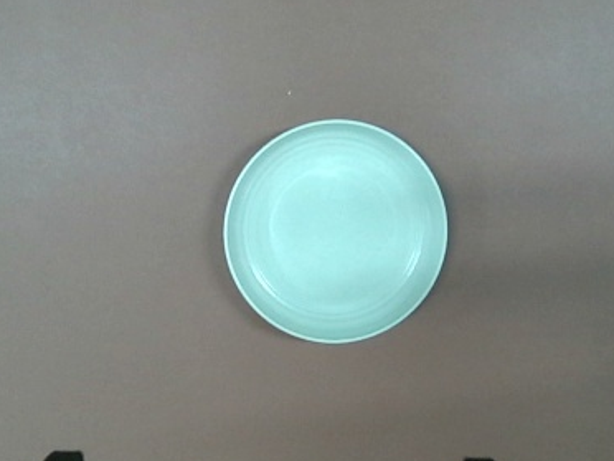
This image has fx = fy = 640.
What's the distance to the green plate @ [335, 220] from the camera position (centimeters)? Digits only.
53.4
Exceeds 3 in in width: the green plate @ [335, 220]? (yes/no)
yes
